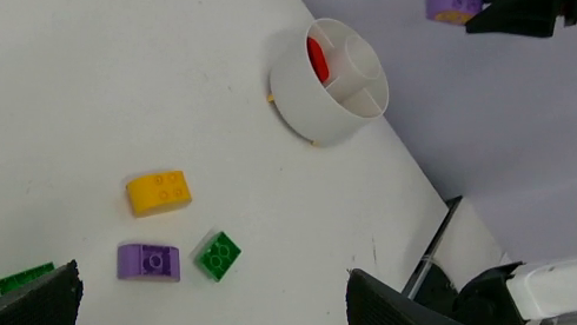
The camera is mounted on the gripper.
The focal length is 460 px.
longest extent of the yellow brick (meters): 0.059
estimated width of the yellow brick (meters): 0.037
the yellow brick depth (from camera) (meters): 0.446
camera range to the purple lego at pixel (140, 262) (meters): 0.430
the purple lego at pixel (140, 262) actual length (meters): 0.059
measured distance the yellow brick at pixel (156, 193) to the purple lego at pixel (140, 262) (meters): 0.067
